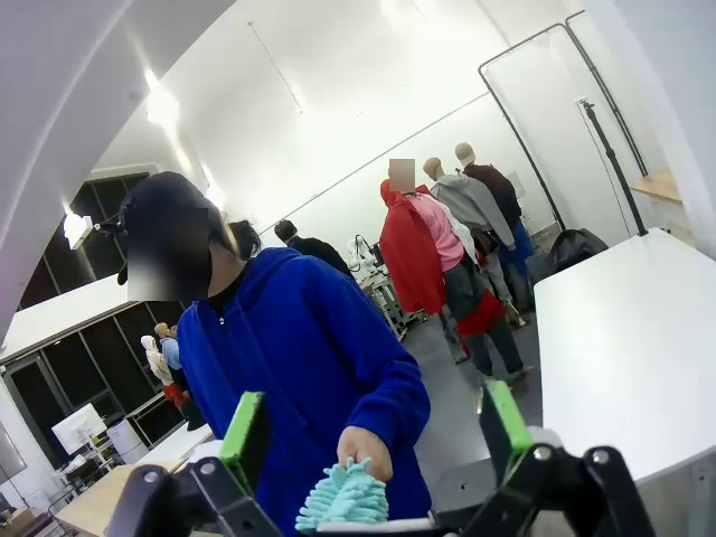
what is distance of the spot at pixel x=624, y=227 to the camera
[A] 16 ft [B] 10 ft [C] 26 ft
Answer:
B
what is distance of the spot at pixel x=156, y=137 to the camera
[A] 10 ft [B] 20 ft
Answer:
B
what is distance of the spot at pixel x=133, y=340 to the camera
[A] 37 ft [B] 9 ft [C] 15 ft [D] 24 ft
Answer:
D
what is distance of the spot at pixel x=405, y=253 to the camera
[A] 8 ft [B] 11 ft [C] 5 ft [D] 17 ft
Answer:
A
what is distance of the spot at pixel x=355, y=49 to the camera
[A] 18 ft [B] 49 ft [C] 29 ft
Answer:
A
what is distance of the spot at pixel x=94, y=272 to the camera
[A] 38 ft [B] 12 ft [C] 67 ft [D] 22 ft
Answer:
D
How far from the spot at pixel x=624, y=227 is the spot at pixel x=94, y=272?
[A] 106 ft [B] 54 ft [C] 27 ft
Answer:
C
